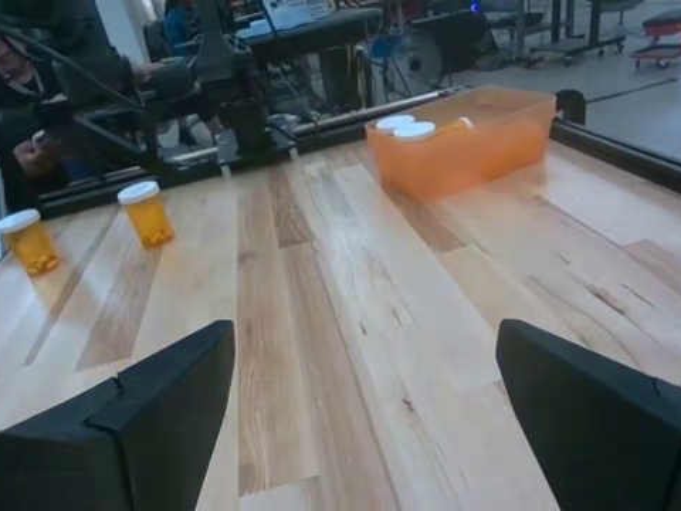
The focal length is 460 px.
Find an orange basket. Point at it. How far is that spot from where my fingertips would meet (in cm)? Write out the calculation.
Where the fingertips would meet: pixel (368, 335), depth ~ 10.9 cm
Orange basket: pixel (487, 142), depth ~ 48.3 cm
Ahead = object depth - fingertip depth = 48.3 - 10.9 = 37.4 cm
Right of the fingertips ~ 16.2 cm
Down from the fingertips ~ -14.1 cm
Total distance = sqrt(ahead**2 + right**2 + down**2) = sqrt(37.4**2 + 16.2**2 + (-14.1)**2) = 43.1 cm
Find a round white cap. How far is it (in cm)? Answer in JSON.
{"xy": [414, 132], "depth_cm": 49.2}
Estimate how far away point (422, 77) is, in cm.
466.0
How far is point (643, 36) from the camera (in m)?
3.928
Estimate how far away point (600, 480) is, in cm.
7.1
